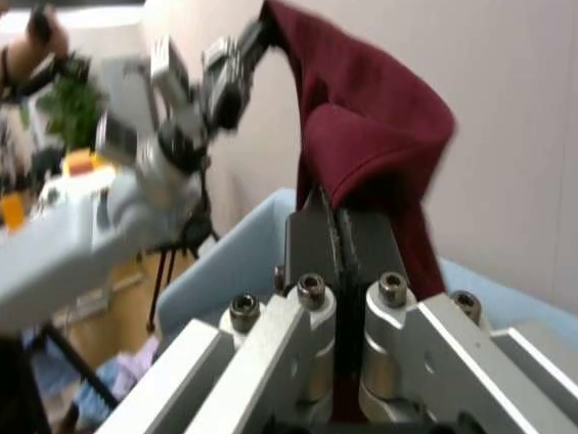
Query: I need to know: is pixel <226, 298> nearer the camera than pixel <364, 214> is? Answer in JSON.
Result: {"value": false}
Query: what is distance between pixel <399, 179> and pixel <364, 214>
Give it in centimetres. Answer in JSON.
Result: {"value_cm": 2.2}
Query: Pixel <394, 188> is how far from the camera? Give it in centimetres. Answer in JSON.
Result: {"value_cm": 13.2}
